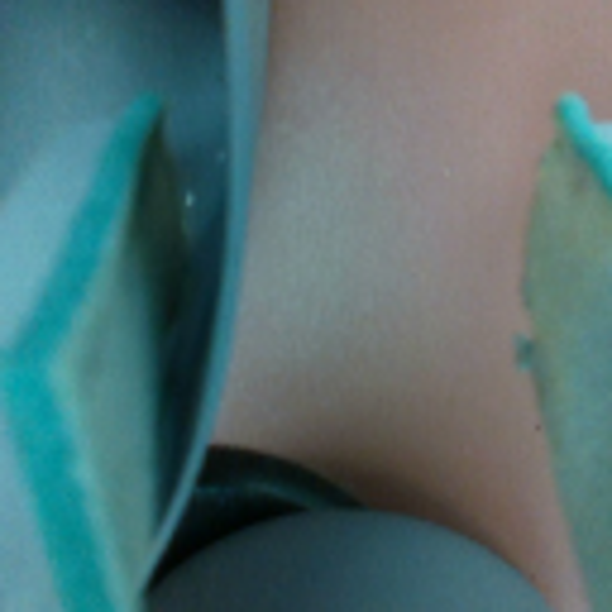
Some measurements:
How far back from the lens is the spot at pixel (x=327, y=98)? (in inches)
roughly 3 in
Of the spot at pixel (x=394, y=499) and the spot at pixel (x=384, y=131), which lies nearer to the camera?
the spot at pixel (x=384, y=131)
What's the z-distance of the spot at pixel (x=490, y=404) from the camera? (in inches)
roughly 4 in
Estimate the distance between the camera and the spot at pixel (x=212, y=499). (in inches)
roughly 4 in
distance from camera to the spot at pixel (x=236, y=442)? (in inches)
roughly 4 in
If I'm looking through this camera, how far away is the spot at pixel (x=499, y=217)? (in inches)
roughly 4 in
